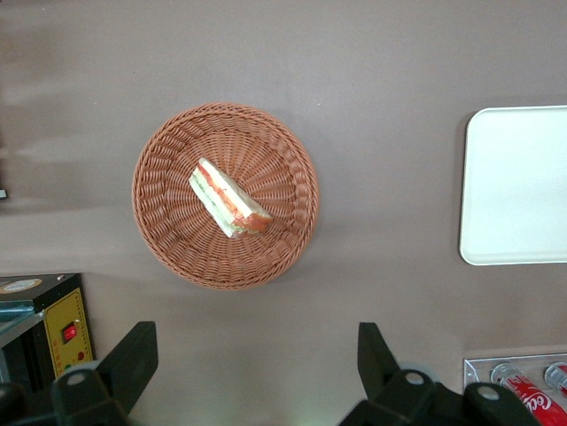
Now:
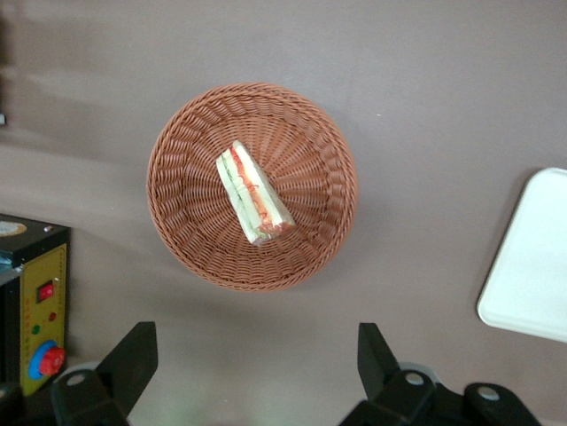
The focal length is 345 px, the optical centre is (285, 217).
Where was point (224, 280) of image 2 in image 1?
[222, 283]
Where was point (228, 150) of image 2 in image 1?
[196, 168]
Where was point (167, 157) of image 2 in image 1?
[147, 187]
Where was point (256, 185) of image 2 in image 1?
[224, 189]
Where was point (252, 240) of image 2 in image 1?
[229, 235]
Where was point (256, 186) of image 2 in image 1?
[224, 190]
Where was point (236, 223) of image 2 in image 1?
[220, 230]
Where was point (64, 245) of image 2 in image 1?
[77, 289]
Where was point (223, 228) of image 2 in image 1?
[211, 238]
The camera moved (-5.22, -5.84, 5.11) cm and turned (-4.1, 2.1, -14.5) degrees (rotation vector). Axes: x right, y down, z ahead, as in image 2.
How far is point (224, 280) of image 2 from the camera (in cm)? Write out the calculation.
Match in image 1: (222, 283)
Lens distortion: small
Without the rotation = (222, 283) rotated by (4.1, -2.1, 14.5) degrees = (198, 239)
Disparity in y = 239 - 280 = -41 px
Pixels from centre = 239 - 217 = 22 px
Depth = (focal length * move down - pixels from centre * move ahead) / disparity = (345 * (-5.84) - 22 * 5.11) / (-41) = (-2014.8 - 112.42) / (-41) = -2127.22 / (-41) = 51.9 cm
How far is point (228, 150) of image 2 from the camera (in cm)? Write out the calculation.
Match in image 1: (196, 168)
Lens distortion: small
Without the rotation = (196, 168) rotated by (4.1, -2.1, 14.5) degrees = (200, 119)
Disparity in y = 119 - 150 = -31 px
Pixels from centre = 119 - 217 = -98 px
Depth = (focal length * move down - pixels from centre * move ahead) / disparity = (345 * (-5.84) - (-98) * 5.11) / (-31) = (-2014.8 - (-500.78)) / (-31) = -1514.02 / (-31) = 48.8 cm
